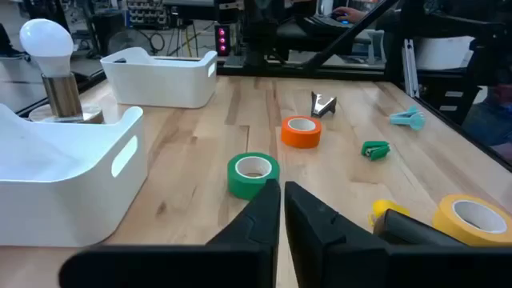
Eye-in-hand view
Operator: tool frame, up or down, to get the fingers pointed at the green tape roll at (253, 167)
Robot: Shift down.
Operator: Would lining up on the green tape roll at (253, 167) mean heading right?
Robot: no
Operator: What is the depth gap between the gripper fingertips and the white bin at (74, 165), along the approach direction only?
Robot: Still 0.196 m.
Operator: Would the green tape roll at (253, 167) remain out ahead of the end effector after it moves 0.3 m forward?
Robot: no
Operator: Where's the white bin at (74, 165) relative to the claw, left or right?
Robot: Left, judging by the image.
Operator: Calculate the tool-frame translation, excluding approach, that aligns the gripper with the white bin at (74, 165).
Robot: Go 0.241 m left and 0.076 m down.
